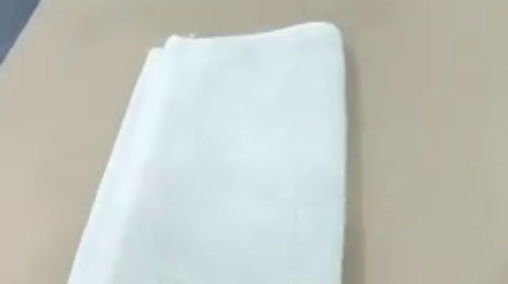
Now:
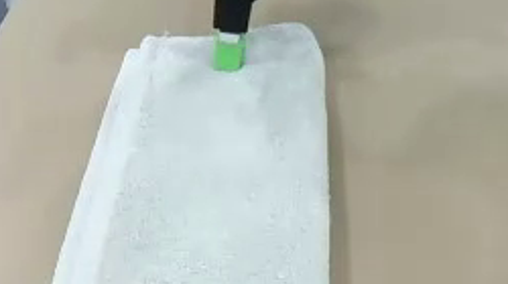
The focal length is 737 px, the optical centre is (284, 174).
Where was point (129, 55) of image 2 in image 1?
[153, 55]
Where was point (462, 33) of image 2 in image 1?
[485, 35]
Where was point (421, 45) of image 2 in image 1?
[444, 47]
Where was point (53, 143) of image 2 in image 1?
[76, 140]
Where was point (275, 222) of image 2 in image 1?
[291, 222]
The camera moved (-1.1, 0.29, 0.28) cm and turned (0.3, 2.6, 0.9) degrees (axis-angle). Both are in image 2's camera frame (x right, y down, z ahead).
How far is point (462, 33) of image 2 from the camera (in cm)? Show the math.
In image 1: (485, 35)
Lens distortion: too large to triangulate
Estimated depth ≈ 62.1 cm
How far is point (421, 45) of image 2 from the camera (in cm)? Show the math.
In image 1: (444, 47)
Lens distortion: small
Without the rotation = (444, 47) rotated by (-0.3, -2.6, -0.9) degrees = (407, 50)
Parallax in x = 407 - 421 = -14 px
Pixels from centre = 407 - 284 = 123 px
Depth = (focal length × move right - pixels from centre × move ahead) / parallax = (737 × (-1.1) - 123 × 0.28) / (-14) = (-810.7 - 34.44) / (-14) = -845.14 / (-14) = 60.4 cm
